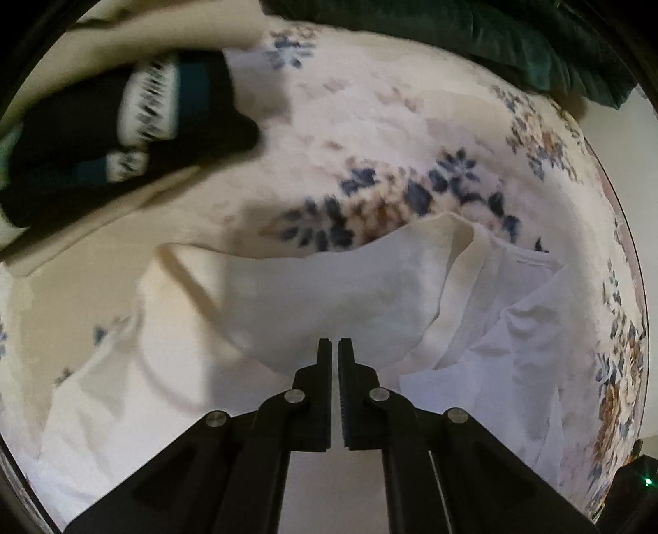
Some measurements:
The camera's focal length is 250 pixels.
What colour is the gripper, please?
The gripper is black.

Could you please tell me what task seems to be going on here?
Handling or folding laundry

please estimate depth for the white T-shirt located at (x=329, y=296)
About 135 mm.

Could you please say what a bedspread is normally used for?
It is normally used to cover a bed.

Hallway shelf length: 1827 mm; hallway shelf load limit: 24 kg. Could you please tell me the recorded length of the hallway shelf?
1827 mm

